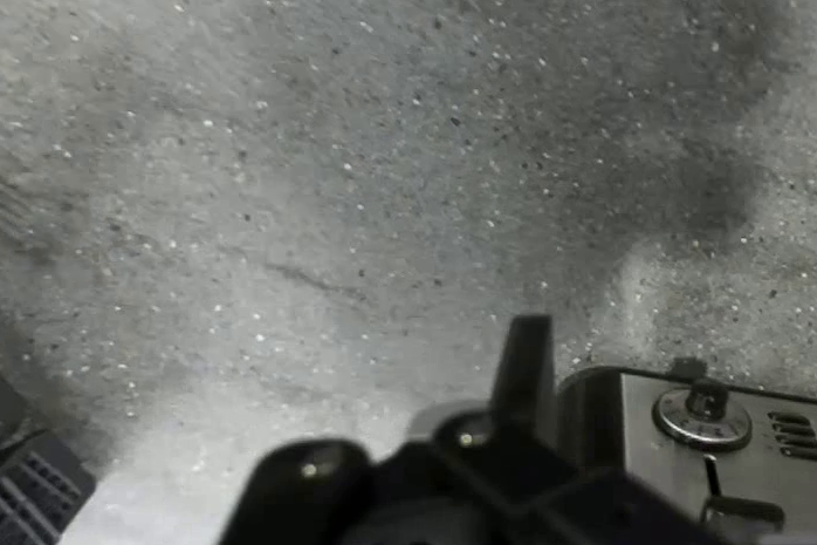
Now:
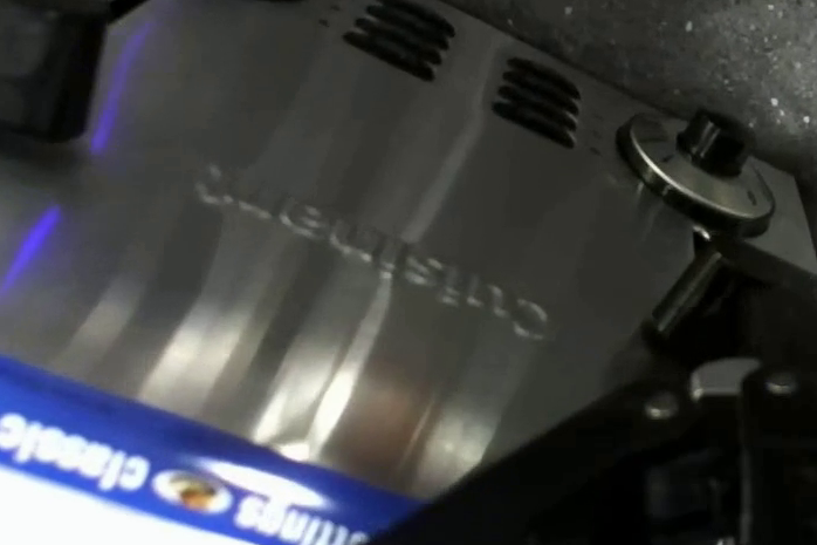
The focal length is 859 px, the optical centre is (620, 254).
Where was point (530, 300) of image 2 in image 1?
out of view
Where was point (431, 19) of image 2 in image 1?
[798, 420]
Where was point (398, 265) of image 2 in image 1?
out of view
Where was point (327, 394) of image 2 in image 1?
out of view
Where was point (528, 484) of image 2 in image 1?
on the gripper
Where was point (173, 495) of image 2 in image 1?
out of view
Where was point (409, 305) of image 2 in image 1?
out of view
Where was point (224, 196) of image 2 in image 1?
out of view
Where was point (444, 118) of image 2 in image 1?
out of view
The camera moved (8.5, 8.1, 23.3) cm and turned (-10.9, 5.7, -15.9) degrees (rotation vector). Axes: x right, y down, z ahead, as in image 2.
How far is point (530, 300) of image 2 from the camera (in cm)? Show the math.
Match in image 1: out of view, so can't triangulate
Estimated depth ≈ 17.1 cm
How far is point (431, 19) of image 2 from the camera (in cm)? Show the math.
Match in image 1: (798, 420)
Lens distortion: small
Corrected for the turn = (798, 420) rotated by (10.9, -5.7, 15.9) degrees = (680, 284)
Disparity in y = 284 - 19 = 265 px
Pixels from centre = 284 - 254 = 30 px
Depth = (focal length * move down - pixels from centre * move ahead) / disparity = (859 * 8.1 - 30 * 23.3) / 265 = (6957.9 - 699) / 265 = 6258.9 / 265 = 23.6 cm
